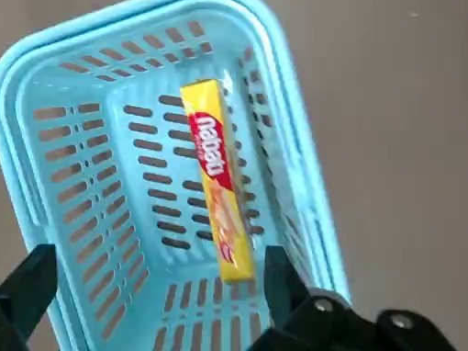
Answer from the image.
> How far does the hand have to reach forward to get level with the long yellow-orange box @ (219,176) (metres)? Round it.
~0.19 metres
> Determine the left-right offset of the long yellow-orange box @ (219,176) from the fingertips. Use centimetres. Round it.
4 centimetres to the right
